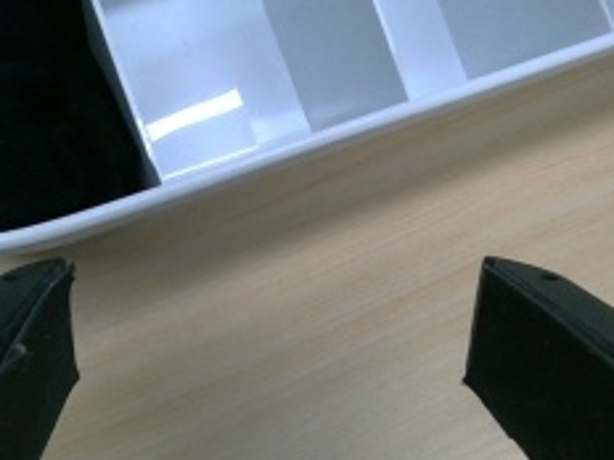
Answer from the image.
1. Now determine: pixel column 414, row 14 or pixel column 181, row 54, which is farther from the camera?
pixel column 414, row 14
2. depth from camera for pixel column 48, row 3
In m, please. Roughly is fine. Just the number.
0.12
3. From the camera's point of view, is pixel column 250, row 302 or pixel column 27, row 278 farther away?
pixel column 250, row 302
4. I'm wondering how far pixel column 422, row 133 is from pixel column 27, row 278. In m, please. Roughly is fine. Just the number.
0.15
5. Tell me the distance from the viewpoint to pixel column 591, row 159. In m, please. Roughly is fine. Just the number.
0.23
